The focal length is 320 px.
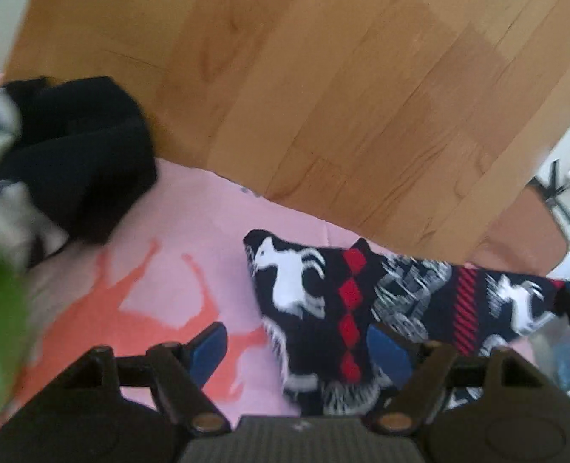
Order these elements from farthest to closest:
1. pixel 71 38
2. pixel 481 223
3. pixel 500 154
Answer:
1. pixel 481 223
2. pixel 500 154
3. pixel 71 38

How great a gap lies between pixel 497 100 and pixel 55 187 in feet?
1.534

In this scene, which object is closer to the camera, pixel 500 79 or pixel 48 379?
pixel 48 379

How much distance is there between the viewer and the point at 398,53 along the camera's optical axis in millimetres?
292

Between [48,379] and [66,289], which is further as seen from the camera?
[66,289]

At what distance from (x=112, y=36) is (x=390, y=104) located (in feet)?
1.054

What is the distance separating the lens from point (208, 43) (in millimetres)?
281

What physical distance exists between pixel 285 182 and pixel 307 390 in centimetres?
25.4

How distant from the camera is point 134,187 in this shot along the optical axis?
0.836 ft

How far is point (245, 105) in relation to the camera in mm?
329

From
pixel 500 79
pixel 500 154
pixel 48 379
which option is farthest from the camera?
pixel 500 154

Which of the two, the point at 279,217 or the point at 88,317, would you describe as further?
the point at 279,217

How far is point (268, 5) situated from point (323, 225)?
286 millimetres

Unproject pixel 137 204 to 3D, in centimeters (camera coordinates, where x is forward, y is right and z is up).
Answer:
(28.3, -14.2, 2.8)

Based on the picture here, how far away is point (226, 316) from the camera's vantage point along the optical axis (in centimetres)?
24.4

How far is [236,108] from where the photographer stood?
33.1cm

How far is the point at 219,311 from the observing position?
246 millimetres

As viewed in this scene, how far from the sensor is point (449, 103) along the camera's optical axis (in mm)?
328

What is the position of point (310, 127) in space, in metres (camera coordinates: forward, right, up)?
(0.351, 0.028, 0.120)

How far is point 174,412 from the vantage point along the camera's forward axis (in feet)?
0.199

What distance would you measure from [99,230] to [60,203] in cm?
5.6

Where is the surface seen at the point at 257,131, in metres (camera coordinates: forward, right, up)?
(0.351, -0.032, 0.115)

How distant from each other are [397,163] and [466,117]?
114 mm
